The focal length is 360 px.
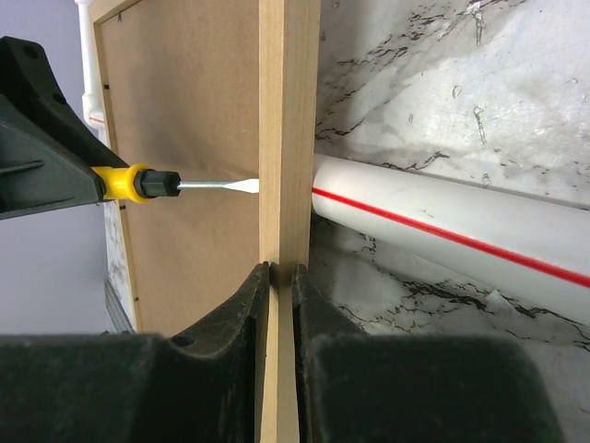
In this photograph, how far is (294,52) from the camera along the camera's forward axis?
0.119 metres

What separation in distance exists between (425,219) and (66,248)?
2.671 feet

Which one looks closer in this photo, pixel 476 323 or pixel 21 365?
pixel 21 365

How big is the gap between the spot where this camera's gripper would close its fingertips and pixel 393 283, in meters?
0.045

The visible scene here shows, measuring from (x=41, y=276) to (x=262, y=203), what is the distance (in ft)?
2.552

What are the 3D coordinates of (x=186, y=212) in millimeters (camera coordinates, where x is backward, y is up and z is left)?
(-249, 8, 77)

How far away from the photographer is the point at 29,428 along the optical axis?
0.098 feet

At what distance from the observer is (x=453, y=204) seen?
0.100 metres

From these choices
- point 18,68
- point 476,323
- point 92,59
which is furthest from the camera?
point 92,59

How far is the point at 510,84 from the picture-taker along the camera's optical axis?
10.4 centimetres

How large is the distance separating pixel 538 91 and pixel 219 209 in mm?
154

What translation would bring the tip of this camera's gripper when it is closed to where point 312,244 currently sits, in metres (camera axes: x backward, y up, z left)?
(-0.037, 0.009, -0.013)

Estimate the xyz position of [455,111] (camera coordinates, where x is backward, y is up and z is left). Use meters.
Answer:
(-0.118, 0.037, -0.052)

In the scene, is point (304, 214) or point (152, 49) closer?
point (304, 214)

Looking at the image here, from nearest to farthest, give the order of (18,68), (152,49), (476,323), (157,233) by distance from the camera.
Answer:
1. (476,323)
2. (18,68)
3. (152,49)
4. (157,233)

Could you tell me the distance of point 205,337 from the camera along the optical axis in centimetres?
7.7

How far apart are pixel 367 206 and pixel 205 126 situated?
0.119 meters

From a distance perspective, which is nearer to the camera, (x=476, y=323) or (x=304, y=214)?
(x=476, y=323)

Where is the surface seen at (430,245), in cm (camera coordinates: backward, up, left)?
(-10.4, -0.6, -3.8)

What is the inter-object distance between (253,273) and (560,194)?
97 millimetres

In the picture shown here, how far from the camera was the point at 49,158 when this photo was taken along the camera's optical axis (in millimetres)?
174

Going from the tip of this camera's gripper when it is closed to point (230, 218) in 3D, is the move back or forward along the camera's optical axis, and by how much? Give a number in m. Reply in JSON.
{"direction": "forward", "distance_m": 0.044}

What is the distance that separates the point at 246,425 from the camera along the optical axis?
0.080 meters

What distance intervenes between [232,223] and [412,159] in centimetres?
9.9

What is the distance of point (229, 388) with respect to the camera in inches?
2.39

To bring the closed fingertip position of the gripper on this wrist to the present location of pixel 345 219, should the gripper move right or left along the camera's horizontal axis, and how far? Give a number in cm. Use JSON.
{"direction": "right", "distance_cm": 2.3}

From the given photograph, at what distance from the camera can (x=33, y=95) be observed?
200 mm
